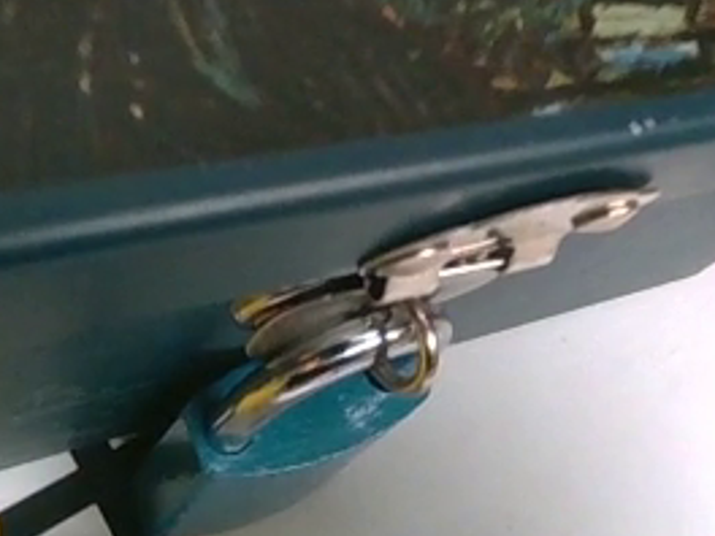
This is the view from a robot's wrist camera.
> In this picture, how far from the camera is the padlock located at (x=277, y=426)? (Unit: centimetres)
9.8 cm
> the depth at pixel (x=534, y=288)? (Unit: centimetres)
11.6 cm
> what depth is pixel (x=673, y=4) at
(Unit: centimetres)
6.9 cm
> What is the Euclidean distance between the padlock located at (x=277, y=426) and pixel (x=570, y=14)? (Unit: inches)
1.9 in
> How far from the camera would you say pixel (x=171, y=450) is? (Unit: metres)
0.107 m
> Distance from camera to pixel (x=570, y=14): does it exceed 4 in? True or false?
False
